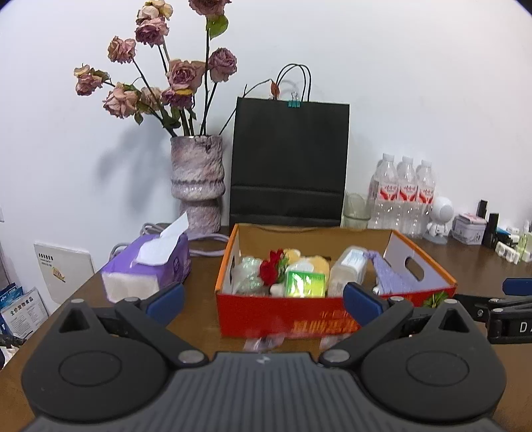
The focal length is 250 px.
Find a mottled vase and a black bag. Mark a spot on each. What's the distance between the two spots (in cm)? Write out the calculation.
Mottled vase: pixel (198, 173), depth ≈ 52.0 cm
Black bag: pixel (289, 153), depth ≈ 51.4 cm
Difference across the image ≈ 19.9 cm
Depth difference = 52.0 - 51.4 = 0.6 cm
Straight-line distance = sqrt(difference across the image^2 + depth difference^2) = sqrt(19.9^2 + 0.6^2) = 19.9 cm
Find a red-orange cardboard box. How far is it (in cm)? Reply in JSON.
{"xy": [242, 315], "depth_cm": 26.2}
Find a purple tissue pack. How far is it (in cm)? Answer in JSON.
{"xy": [126, 278], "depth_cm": 29.0}
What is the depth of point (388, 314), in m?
0.08
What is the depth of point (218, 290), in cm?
25.9
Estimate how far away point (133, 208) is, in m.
0.69
